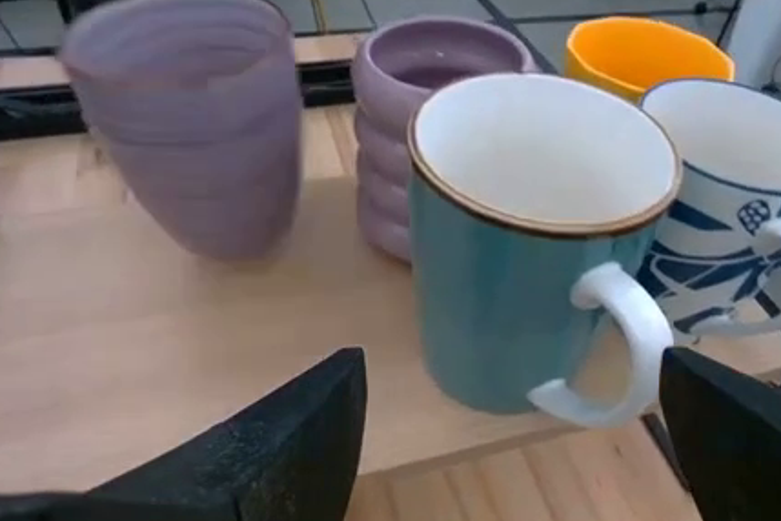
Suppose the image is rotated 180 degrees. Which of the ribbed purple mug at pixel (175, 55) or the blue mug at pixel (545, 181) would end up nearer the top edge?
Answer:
the blue mug
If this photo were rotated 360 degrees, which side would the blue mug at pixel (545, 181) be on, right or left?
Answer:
right
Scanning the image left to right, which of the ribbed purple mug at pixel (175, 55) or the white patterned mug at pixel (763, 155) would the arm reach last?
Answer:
the white patterned mug
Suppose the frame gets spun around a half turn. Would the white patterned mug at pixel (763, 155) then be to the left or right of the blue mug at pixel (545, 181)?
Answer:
left
